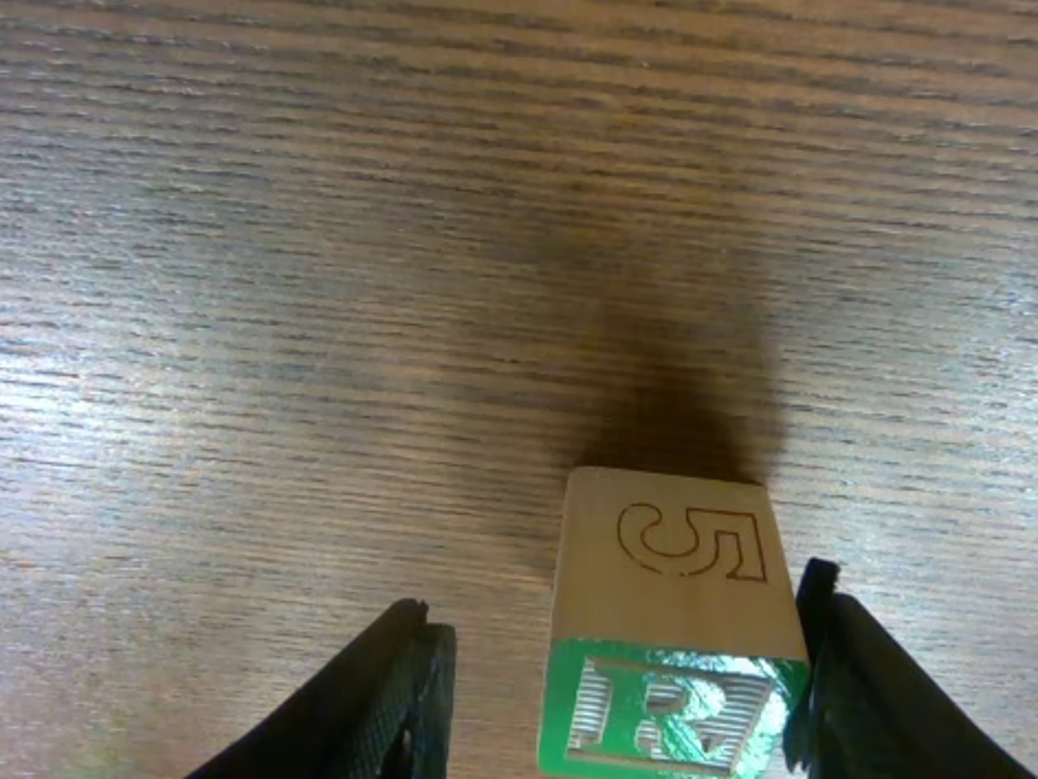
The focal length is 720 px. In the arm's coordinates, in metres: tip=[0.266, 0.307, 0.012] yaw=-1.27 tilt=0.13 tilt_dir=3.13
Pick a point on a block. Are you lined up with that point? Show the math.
Block: at (676, 665)
Going straight down, the gripper lands at: (577, 643)
Offset right in the image ≈ 0.012 m
Offset up in the image ≈ 0.011 m (measured in the arm's xy plane; from this camera angle, the point appears below the landing spot)
Image right, in the arm's axes = (cos(yaw), sin(yaw)) = (cos(-1.27), sin(-1.27)) = (0.296, -0.955)
Image up, in the arm's axes = (-sin(yaw), cos(yaw)) = (0.955, 0.296)
Move = offset right · image right + offset up · image up = 0.012 · (0.296, -0.955) + 0.011 · (0.955, 0.296) = (0.014, -0.008) m
Goal = tip + move = (0.266, 0.307) + (0.014, -0.008) = (0.280, 0.299) m
Distance to move = √(0.014² + (-0.008)²) = 0.016 m
Lined up (within 0.02 m)? 0.016 < 0.02, so yes
